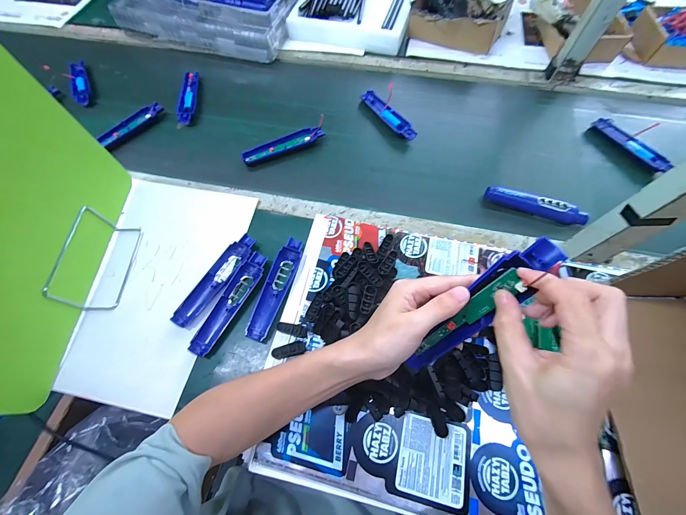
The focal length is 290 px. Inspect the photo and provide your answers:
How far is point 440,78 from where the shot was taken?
0.687 m

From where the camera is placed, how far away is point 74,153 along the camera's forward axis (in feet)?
1.392

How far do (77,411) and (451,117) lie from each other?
3.799 feet

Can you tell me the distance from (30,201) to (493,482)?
662 mm

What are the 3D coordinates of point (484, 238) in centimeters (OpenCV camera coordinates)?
(24.4, -3.2, 49.8)

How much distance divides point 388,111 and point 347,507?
719 millimetres

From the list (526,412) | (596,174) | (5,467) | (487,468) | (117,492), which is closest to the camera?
(526,412)

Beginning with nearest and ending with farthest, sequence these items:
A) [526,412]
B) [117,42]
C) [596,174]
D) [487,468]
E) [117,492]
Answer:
[526,412] → [117,492] → [487,468] → [596,174] → [117,42]

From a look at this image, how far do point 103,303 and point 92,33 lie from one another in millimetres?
817

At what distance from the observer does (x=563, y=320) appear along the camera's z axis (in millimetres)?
200

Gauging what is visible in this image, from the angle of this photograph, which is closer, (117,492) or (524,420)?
(524,420)

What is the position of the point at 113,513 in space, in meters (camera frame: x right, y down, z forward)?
(-0.179, 0.200, 0.226)

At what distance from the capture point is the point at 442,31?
0.688 m

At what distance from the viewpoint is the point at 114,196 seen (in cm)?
53.5

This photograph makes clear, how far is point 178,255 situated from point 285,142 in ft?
0.990

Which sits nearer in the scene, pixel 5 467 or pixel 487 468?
pixel 487 468

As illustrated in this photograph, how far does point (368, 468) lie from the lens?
1.163 ft

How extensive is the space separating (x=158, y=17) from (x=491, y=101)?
0.842 metres

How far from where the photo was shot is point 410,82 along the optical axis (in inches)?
26.57

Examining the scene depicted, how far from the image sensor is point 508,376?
0.222m

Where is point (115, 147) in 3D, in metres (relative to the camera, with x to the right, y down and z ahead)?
(-0.488, -0.235, 0.620)

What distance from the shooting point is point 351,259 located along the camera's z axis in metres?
0.464

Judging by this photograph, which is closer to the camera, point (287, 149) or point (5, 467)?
point (287, 149)
